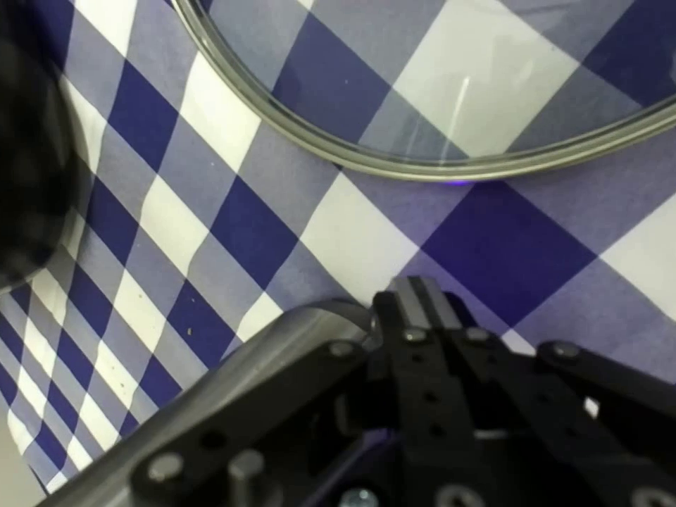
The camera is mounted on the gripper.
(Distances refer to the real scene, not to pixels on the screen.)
The direct distance between pixel (36, 77) and pixel (446, 217) works out to 9.6 inches.
The direct distance between pixel (211, 94) and pixel (332, 122) works out to 2.7 inches.
The direct distance between pixel (412, 325) and pixel (77, 246) works out to 11.9 inches.
The front-to-back separation from pixel (412, 325) back to pixel (77, 246) is 8.7 inches.
Pixel (9, 115) lies at roughly 10.7 inches from the camera.
Pixel (446, 217) and pixel (36, 77) differ in depth, and the closer of them is pixel (446, 217).
The estimated depth of pixel (332, 122) from the camera is 8.2 inches.
